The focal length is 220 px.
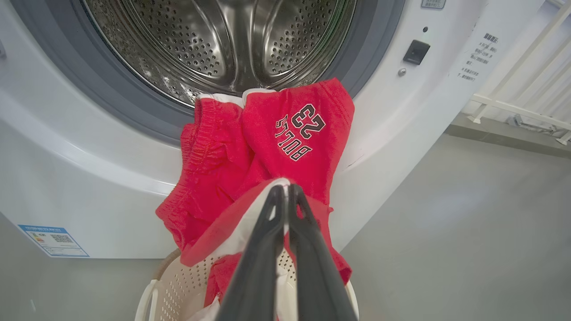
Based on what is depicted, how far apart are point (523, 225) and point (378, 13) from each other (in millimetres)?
1188

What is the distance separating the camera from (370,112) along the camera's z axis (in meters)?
0.28

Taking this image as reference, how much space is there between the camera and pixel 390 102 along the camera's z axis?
0.27 meters

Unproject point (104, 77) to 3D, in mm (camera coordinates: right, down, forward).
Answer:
(-214, -111, 244)

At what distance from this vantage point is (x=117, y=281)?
41.8 cm

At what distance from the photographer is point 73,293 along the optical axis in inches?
15.24

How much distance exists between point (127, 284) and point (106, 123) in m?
0.35

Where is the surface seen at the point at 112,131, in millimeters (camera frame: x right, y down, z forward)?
(-208, -49, 250)

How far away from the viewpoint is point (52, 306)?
365 millimetres

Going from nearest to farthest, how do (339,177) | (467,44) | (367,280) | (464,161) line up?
(467,44)
(339,177)
(367,280)
(464,161)

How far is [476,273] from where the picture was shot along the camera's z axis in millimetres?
636

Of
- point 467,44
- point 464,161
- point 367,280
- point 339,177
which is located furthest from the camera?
point 464,161

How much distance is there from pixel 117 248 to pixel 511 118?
2.34m

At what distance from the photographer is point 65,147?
0.814ft

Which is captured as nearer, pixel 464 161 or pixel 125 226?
pixel 125 226

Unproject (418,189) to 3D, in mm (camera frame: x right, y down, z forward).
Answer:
(537, 70, 881)

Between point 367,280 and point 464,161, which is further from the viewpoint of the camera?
point 464,161

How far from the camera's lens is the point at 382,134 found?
28.7 cm

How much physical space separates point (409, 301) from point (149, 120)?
2.190ft

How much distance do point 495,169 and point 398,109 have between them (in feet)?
4.50

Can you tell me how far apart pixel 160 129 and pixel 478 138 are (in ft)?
6.03

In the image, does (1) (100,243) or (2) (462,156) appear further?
(2) (462,156)

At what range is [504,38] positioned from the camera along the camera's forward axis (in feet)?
0.70
